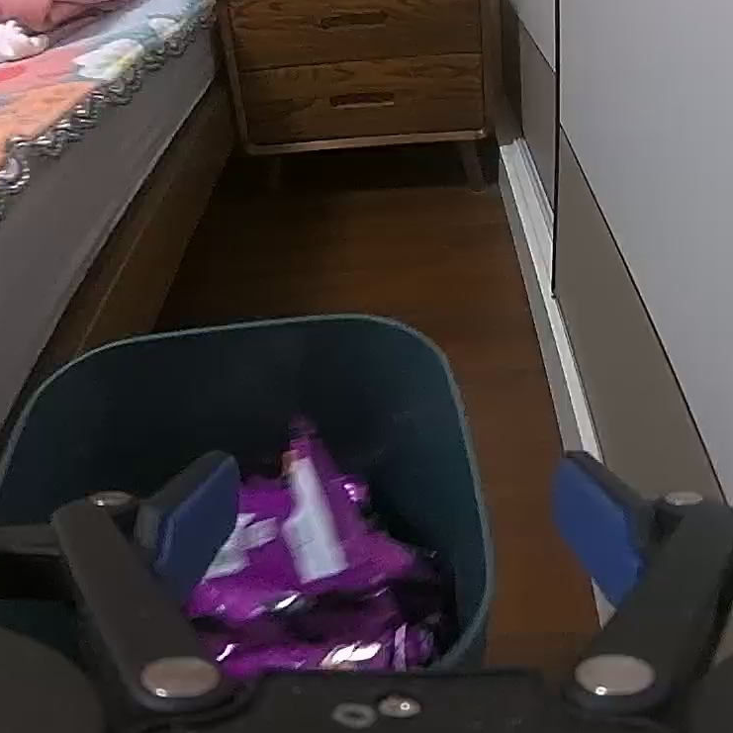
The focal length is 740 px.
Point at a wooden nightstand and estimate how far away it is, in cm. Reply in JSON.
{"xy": [348, 45], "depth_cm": 126.9}
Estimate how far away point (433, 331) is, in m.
1.085
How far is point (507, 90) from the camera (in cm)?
138.4
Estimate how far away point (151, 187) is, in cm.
96.5
